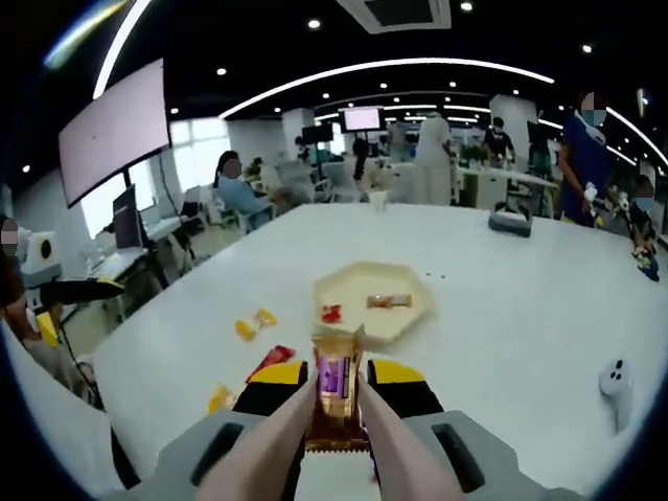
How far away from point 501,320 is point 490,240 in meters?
0.362

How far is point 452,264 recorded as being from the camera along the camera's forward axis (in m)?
0.468

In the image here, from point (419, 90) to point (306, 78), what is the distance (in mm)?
2921

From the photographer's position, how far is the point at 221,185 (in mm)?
1653

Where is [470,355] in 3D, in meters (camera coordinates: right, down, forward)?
(0.195, 0.148, 0.246)

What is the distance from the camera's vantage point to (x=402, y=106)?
507.5 centimetres

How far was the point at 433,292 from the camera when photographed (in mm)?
390

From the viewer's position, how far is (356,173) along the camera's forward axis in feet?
7.373

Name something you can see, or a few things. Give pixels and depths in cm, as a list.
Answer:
- white table [523,313]: 28.1 cm
- gold-and-purple wrapped candy [336,396]: 8.6 cm

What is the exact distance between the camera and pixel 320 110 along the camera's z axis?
5.400 meters

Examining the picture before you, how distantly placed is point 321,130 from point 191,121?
10.500ft

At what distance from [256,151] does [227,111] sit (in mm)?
1500

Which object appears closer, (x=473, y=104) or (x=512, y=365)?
(x=512, y=365)

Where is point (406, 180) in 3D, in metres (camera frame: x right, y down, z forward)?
(0.851, -0.838, 2.444)

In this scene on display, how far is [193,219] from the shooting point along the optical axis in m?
2.100

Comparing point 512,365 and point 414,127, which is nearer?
point 512,365

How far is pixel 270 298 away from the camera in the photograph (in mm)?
444

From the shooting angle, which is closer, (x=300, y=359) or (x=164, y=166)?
(x=300, y=359)
